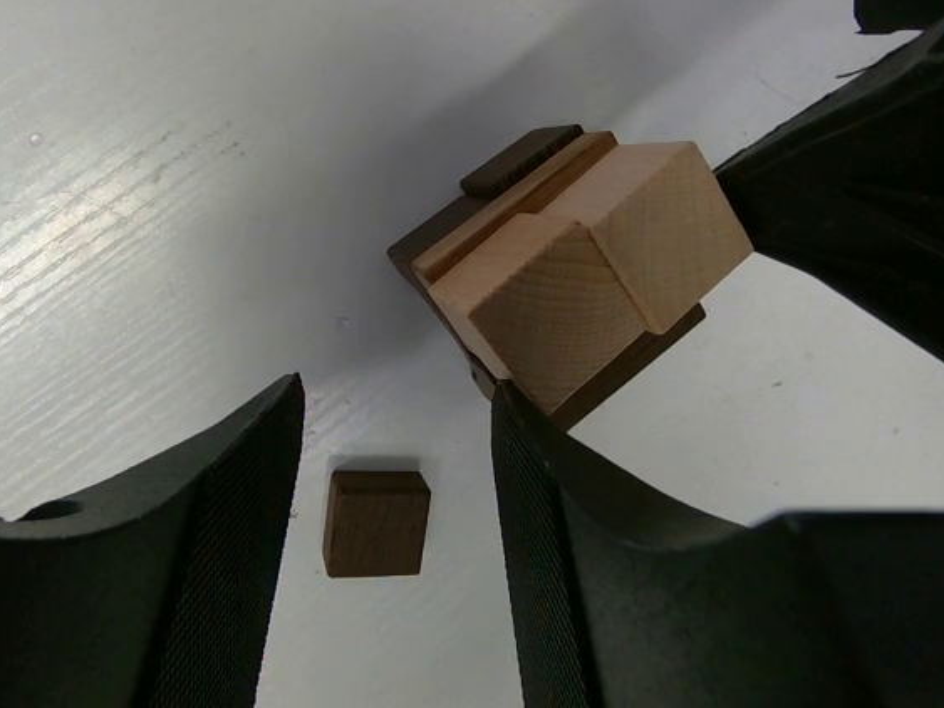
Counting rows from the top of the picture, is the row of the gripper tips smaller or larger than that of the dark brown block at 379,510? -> Smaller
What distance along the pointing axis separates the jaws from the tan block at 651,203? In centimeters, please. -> 2.1 centimeters
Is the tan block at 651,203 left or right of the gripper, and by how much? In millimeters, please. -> Right 53 millimeters
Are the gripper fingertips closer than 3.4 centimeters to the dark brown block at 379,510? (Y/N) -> N
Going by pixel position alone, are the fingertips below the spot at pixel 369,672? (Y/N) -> N
